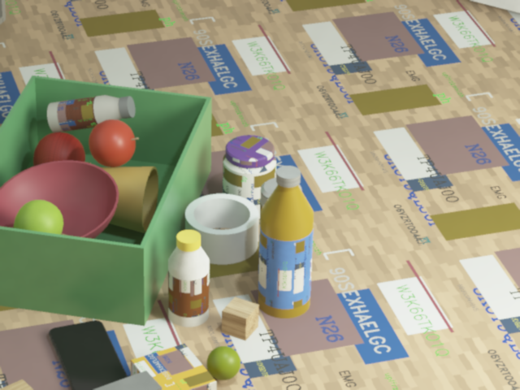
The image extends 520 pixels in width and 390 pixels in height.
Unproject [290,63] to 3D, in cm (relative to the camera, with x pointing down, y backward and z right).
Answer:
(-20.5, -308.8, 4.7)

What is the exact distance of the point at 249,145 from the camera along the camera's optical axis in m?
2.691

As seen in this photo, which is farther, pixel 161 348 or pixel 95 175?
pixel 95 175

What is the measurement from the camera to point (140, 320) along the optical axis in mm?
2508

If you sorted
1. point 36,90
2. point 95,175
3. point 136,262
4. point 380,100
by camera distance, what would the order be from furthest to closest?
1. point 380,100
2. point 36,90
3. point 95,175
4. point 136,262

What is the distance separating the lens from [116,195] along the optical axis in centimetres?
258.1

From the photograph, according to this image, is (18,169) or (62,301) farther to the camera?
(18,169)

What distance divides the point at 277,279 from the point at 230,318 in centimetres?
7.8

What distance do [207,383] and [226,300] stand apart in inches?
8.31

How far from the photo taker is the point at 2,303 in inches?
99.96

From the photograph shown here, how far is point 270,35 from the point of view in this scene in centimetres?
316.4

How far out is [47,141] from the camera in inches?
107.77

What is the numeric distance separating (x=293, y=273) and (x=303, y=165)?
37.4 centimetres

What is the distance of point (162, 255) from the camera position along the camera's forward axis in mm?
2568

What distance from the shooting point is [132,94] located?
109.30 inches

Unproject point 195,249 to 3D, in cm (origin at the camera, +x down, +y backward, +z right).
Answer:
(6.7, -246.3, -8.0)

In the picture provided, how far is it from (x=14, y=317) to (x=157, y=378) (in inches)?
9.67
